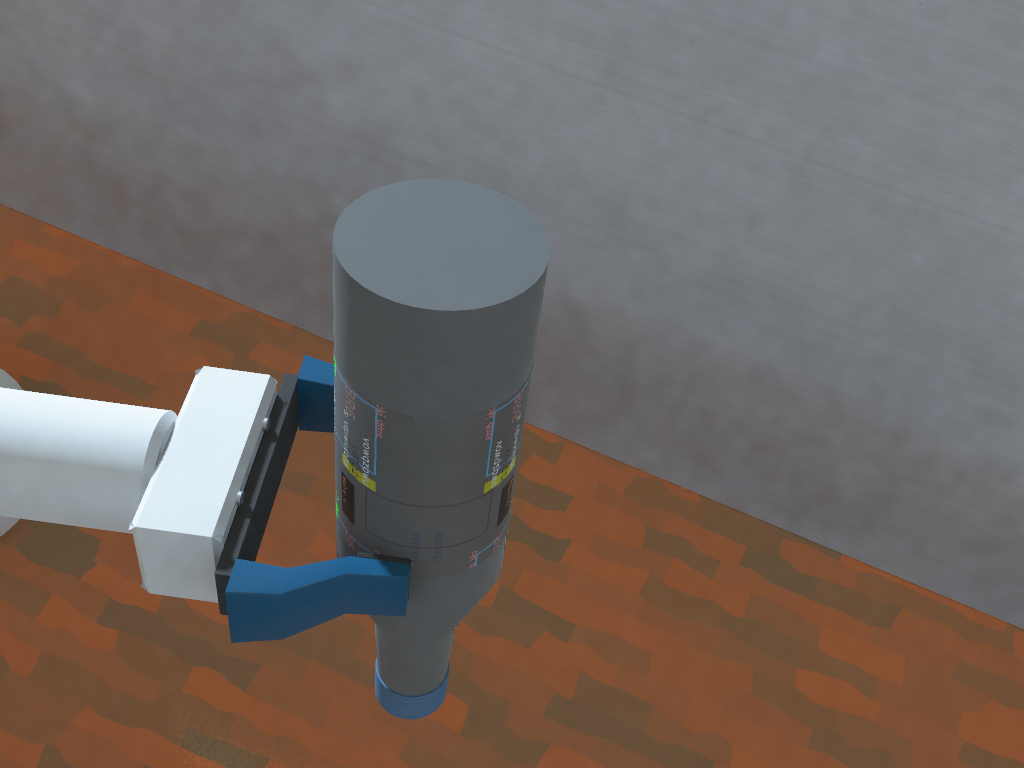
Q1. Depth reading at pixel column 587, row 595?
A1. 673 millimetres

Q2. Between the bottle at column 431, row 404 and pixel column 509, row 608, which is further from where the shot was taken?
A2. Pixel column 509, row 608

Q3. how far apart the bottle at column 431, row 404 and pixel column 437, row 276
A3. 37 millimetres

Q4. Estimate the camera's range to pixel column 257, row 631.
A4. 360 millimetres

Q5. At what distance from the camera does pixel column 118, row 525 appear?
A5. 381 millimetres

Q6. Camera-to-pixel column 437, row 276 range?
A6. 302 millimetres

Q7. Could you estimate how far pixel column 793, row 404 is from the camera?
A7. 840 millimetres

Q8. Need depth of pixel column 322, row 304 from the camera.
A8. 1032 millimetres

